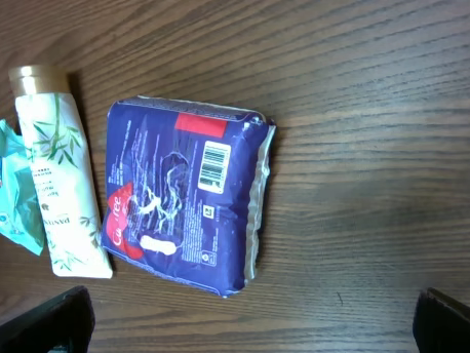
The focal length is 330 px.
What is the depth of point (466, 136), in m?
0.215
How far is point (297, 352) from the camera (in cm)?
27.7
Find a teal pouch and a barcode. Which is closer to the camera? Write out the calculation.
Teal pouch: at (13, 217), depth ≈ 34.8 cm
Barcode: at (217, 150), depth ≈ 22.2 cm
Depths: 22.2 < 34.8
Closer: barcode
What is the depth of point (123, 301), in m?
0.346
